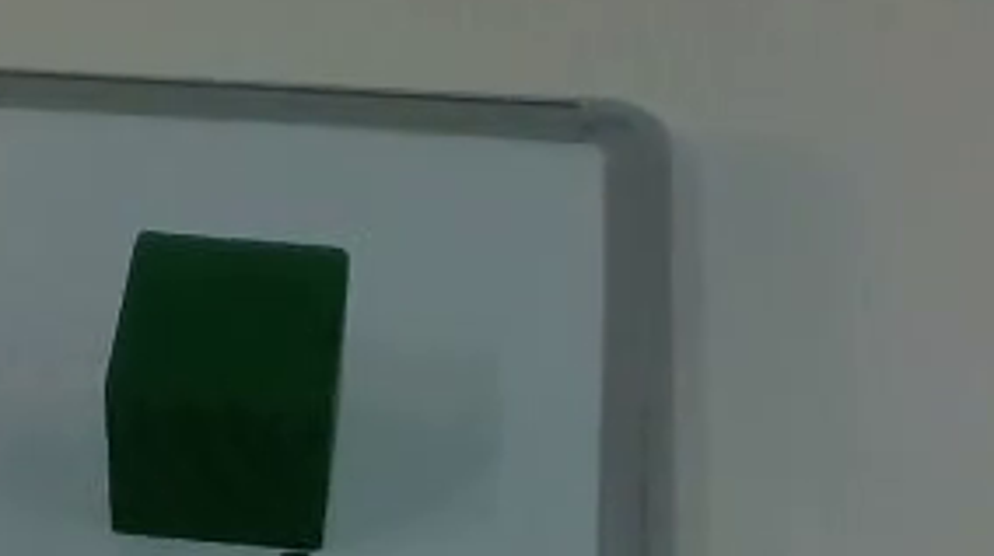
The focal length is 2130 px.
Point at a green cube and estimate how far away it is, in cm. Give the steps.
Pixel: (232, 389)
Opposite edges: (209, 539), (235, 240)
Size in the image = √((235 − 209)² + (539 − 240)²) = 300 px
True size ≈ 6.7 cm
Depth = focal length × true size / size in the image = 2130 × 6.7 / 300 = 47.6 cm
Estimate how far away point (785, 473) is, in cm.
50.3
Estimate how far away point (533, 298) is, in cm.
53.8
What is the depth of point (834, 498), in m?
0.498
